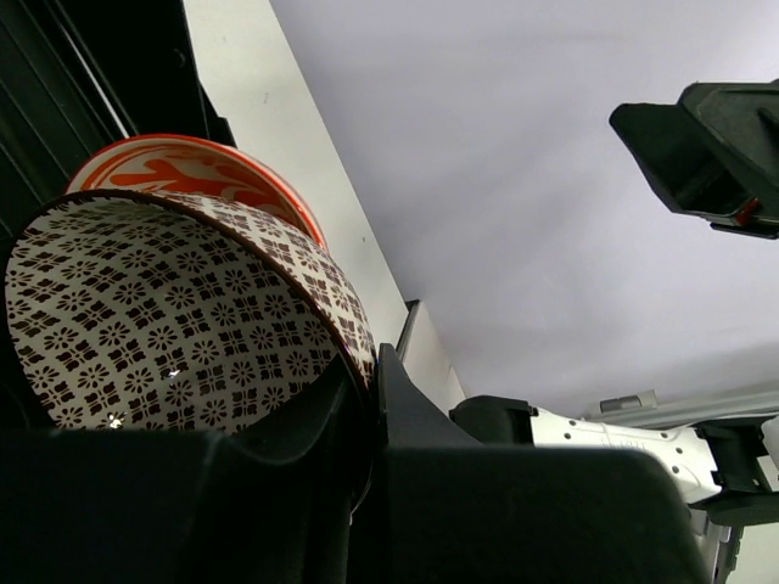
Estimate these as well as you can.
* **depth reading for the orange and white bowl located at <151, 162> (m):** 0.185
